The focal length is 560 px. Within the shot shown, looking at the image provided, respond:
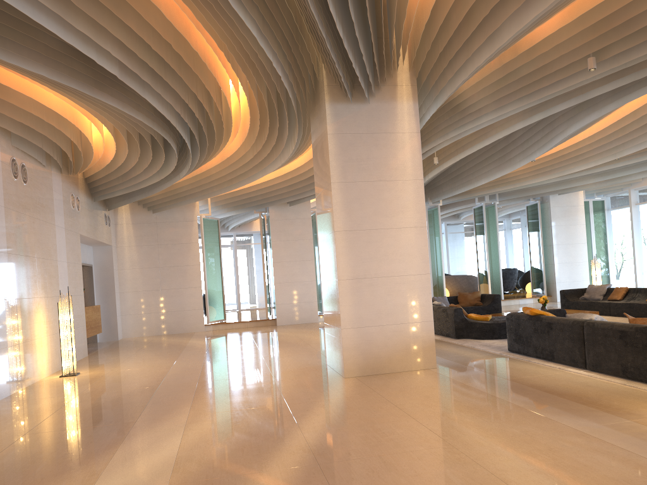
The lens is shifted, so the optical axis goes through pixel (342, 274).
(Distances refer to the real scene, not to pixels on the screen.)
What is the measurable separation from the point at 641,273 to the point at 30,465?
60.7 ft

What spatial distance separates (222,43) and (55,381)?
566cm

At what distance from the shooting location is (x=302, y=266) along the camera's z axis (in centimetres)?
1671

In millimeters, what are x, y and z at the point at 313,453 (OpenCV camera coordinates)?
(-215, 1317, 4121)

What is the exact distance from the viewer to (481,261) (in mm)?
18852

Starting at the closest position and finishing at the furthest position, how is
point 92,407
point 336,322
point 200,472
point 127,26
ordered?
point 200,472 → point 127,26 → point 92,407 → point 336,322

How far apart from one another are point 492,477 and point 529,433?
97cm

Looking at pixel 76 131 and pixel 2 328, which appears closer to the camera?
pixel 2 328

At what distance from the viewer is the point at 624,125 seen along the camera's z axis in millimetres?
11192

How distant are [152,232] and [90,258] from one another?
6.36 ft

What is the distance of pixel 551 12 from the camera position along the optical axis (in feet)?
18.2

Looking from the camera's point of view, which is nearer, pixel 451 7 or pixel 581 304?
pixel 451 7

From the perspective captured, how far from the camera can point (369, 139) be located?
7268 mm

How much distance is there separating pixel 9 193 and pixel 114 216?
802cm

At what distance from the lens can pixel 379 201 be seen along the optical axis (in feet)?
23.9

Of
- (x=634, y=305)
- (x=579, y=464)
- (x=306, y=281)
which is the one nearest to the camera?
(x=579, y=464)

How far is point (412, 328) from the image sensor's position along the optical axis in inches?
289

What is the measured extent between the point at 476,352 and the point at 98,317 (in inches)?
354

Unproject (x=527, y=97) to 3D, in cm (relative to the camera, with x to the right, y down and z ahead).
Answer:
(255, -244, 772)

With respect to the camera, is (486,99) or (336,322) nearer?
(336,322)

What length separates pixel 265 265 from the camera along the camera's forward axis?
17.1m

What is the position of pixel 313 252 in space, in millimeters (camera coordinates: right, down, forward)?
(-875, -657, 16792)

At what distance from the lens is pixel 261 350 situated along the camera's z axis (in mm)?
10674
